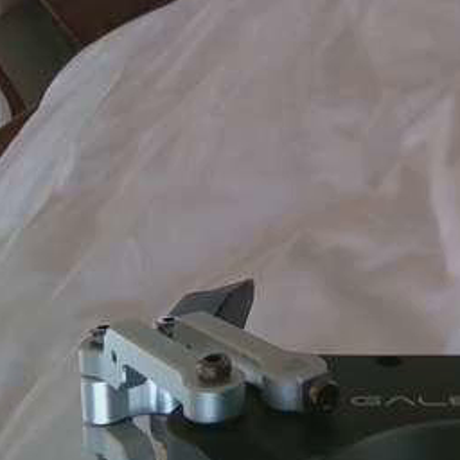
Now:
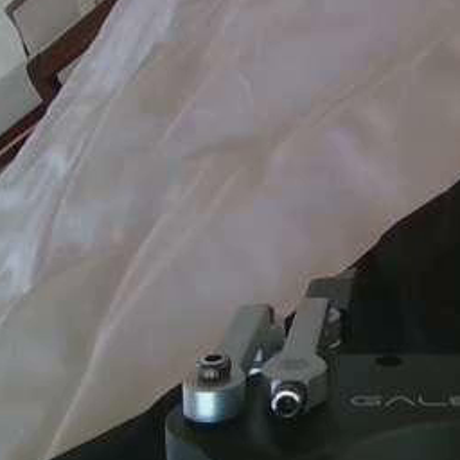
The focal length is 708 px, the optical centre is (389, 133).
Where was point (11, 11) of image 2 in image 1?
out of view
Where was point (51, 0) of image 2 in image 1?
out of view
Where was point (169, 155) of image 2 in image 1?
[57, 313]
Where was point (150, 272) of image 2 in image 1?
[26, 432]
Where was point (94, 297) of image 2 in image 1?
out of view
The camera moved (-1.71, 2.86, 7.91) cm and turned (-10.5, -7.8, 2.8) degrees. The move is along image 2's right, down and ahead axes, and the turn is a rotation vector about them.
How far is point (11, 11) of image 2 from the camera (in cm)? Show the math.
In image 1: out of view, so can't triangulate
Depth by eye ≈ 364.1 cm
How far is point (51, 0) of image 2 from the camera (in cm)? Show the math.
In image 1: out of view, so can't triangulate
Depth by eye ≈ 355.8 cm
